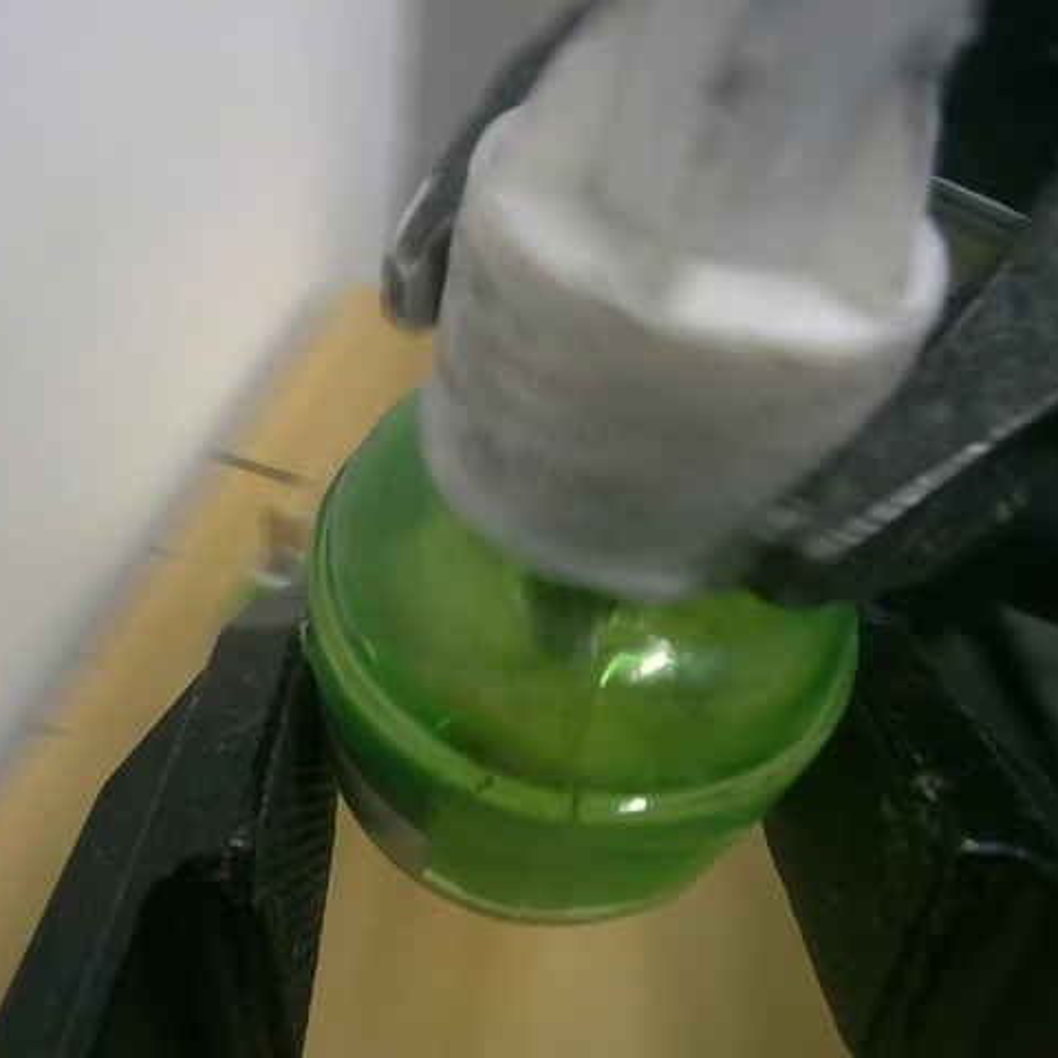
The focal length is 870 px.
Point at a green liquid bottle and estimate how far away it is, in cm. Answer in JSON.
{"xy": [558, 748], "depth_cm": 5.7}
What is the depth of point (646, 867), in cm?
6.5
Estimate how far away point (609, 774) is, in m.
0.06
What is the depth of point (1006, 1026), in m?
0.06
